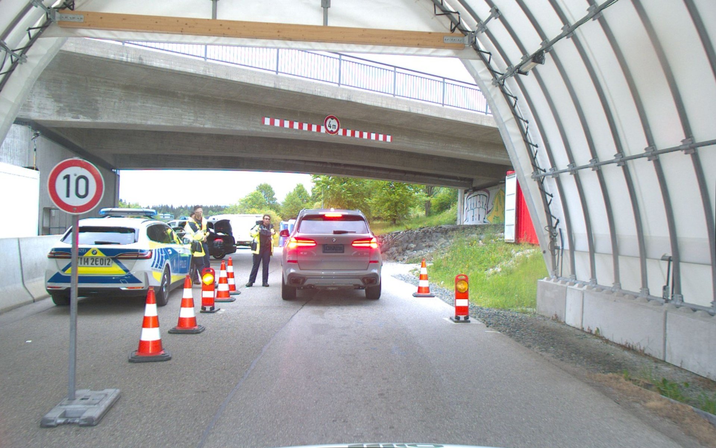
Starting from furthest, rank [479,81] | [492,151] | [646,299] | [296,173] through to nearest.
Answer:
[296,173] → [492,151] → [479,81] → [646,299]

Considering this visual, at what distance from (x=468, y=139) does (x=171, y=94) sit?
13783 millimetres

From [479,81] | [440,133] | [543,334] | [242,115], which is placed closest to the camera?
[543,334]

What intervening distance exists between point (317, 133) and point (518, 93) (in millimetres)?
13973

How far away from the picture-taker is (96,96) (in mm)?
19246

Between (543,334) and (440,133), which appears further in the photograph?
(440,133)

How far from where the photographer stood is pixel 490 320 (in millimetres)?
9534

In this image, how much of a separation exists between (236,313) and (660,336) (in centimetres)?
640

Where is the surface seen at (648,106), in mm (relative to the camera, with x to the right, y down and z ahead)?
(3452, -1314, 7297)

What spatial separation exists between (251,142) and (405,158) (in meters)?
8.93

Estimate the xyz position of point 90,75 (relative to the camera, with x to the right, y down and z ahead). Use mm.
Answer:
(-8575, -4318, 18897)

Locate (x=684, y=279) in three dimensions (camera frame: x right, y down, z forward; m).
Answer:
(3.99, 0.70, 7.47)

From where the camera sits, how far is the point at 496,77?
10919 mm

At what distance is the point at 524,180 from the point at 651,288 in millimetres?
3262

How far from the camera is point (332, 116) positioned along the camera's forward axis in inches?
946

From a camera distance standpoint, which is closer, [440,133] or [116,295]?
[116,295]

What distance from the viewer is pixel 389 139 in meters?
25.6

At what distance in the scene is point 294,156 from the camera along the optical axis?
28.8m

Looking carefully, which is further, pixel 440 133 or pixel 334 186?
pixel 334 186

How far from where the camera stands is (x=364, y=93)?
22395mm

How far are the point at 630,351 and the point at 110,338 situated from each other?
21.9ft

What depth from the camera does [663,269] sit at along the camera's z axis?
8.08 m

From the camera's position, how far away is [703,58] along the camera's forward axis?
619 centimetres
